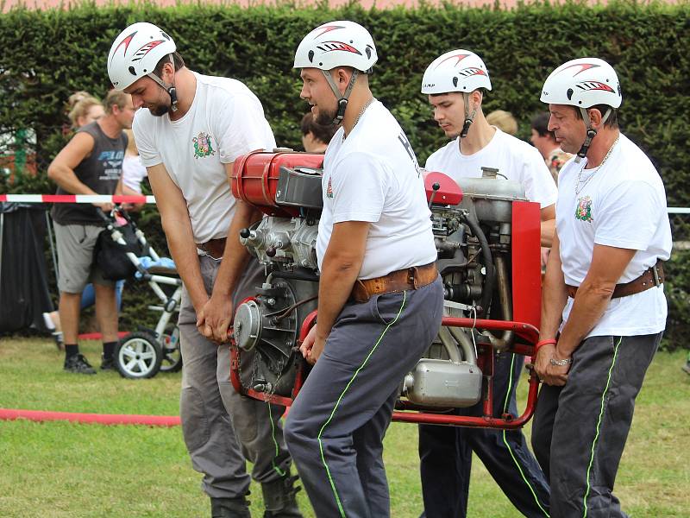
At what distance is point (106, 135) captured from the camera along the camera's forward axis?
1875 cm

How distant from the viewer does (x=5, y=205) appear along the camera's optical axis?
2069cm

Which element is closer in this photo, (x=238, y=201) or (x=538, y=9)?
(x=238, y=201)

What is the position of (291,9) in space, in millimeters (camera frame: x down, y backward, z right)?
(-2329, -21437, -505)

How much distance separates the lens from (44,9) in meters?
23.0

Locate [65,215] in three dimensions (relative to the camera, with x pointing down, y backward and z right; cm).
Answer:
(-35, -1862, -228)

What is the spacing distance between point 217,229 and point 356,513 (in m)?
2.57

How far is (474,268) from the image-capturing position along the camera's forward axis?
9.87 metres

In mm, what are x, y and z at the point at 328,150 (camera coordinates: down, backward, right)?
(-416, -8797, -65)

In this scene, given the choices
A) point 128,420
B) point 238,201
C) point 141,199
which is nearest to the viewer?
point 238,201

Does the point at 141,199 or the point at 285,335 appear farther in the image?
the point at 141,199

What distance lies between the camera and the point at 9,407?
15430 mm

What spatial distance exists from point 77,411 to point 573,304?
6.90 m

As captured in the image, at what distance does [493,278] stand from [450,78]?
1.44 m

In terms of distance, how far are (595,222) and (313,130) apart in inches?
222

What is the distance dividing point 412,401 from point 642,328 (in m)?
1.07

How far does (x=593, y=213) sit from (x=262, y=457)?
227cm

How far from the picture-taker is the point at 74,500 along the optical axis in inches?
451

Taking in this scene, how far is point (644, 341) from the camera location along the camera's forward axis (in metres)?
8.91

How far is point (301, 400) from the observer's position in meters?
8.37

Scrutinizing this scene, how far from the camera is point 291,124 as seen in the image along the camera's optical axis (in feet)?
68.7

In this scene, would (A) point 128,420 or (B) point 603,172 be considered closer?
(B) point 603,172

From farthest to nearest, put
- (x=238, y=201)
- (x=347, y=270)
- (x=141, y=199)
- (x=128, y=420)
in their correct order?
(x=141, y=199) > (x=128, y=420) > (x=238, y=201) > (x=347, y=270)
